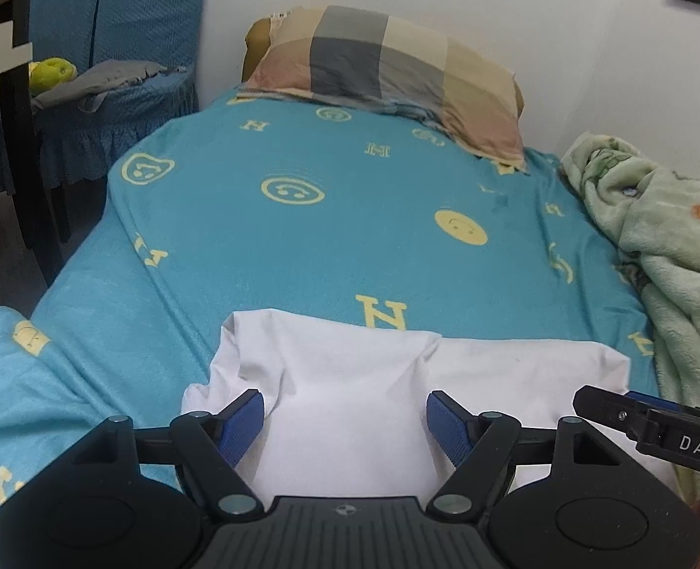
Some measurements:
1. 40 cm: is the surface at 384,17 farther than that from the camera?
yes
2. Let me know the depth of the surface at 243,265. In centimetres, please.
I'd estimate 29.6 cm.
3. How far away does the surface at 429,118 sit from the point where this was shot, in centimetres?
It's about 79.1 cm away.
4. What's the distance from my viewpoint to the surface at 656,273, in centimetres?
It's about 38.2 cm away.
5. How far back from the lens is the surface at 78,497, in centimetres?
Roughly 4.8 cm from the viewpoint.
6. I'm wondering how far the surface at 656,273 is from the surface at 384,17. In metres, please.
Around 0.876 m.
